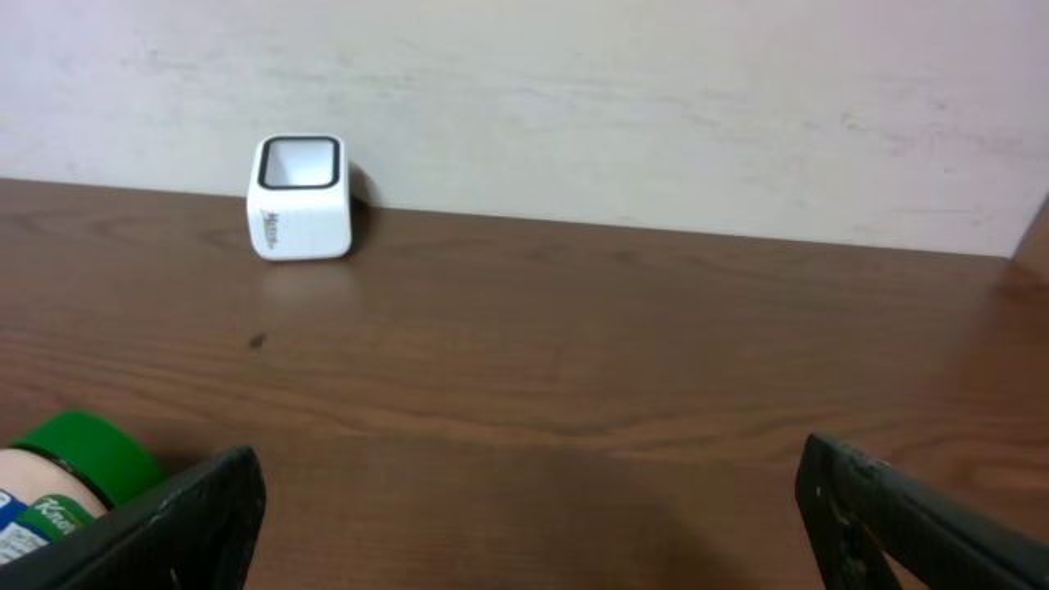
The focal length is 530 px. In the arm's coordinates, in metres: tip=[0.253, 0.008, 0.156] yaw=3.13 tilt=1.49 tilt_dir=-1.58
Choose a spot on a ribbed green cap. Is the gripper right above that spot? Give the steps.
Ribbed green cap: at (82, 441)
Spot straight below the gripper: below the picture
Offset right in the picture ~ -0.181 m
Offset up in the picture ~ 0.096 m
Picture right, in the arm's axes = (cos(yaw), sin(yaw)) = (cos(3.13), sin(3.13)) = (-1.000, 0.012)
Picture up, in the arm's axes = (-sin(yaw), cos(yaw)) = (-0.012, -1.000)
Move = offset right * picture right + offset up * picture up = -0.181 * (-1.000, 0.012) + 0.096 * (-0.012, -1.000) = (0.180, -0.098) m
Target = tip + move = (0.253, 0.008) + (0.180, -0.098) = (0.433, -0.090) m
Length of the move = sqrt(0.180**2 + (-0.098)**2) = 0.205 m
Lined up (within 0.02 m)? 0.205 >= 0.02, so no
